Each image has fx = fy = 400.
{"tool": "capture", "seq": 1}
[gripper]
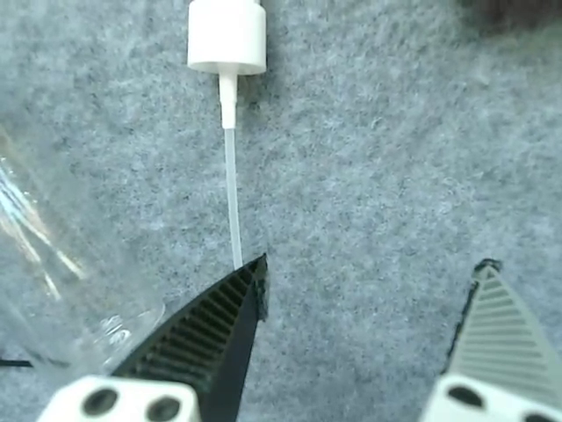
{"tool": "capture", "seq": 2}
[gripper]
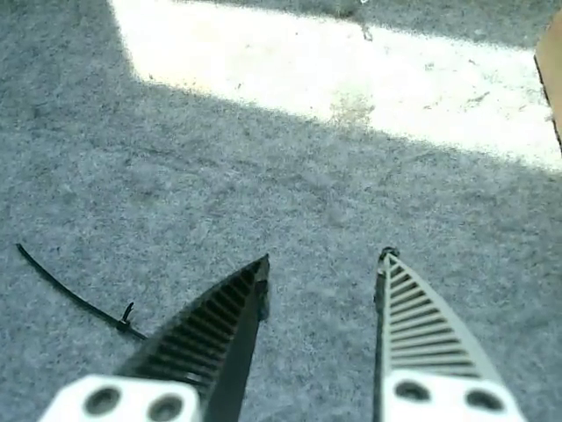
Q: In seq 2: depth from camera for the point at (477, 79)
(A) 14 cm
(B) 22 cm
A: B
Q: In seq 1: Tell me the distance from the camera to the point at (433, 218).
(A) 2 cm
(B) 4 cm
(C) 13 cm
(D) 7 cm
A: C
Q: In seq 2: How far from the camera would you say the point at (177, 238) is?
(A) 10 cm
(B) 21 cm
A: B
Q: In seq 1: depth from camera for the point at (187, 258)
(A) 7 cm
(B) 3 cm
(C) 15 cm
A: C
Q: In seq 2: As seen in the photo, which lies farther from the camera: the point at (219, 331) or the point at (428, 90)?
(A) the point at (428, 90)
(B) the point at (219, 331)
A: A
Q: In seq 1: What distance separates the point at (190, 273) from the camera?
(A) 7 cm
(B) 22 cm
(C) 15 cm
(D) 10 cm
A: C
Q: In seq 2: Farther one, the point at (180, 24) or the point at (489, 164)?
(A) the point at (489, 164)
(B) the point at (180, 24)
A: B
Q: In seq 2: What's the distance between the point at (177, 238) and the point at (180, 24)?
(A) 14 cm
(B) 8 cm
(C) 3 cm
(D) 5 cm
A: A
